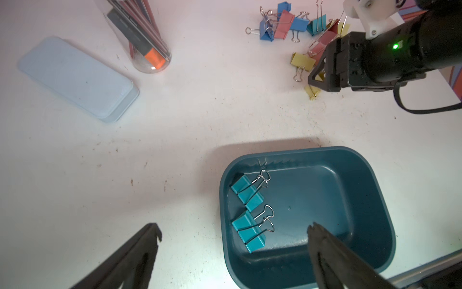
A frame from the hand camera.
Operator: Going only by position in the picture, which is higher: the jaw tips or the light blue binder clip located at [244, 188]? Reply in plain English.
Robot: In the picture, the light blue binder clip located at [244, 188] appears higher than the jaw tips.
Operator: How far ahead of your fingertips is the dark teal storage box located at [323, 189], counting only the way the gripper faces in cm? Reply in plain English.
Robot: Approx. 16.9 cm.
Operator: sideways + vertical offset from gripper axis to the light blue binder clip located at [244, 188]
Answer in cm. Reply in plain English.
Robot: Move the gripper 2.1 cm to the right and 9.8 cm down.
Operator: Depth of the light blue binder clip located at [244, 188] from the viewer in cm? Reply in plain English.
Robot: That's 27.0 cm.
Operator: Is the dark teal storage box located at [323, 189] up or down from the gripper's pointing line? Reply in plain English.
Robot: In the gripper's own frame, pointing straight at the dark teal storage box located at [323, 189] requires the gripper to move down.
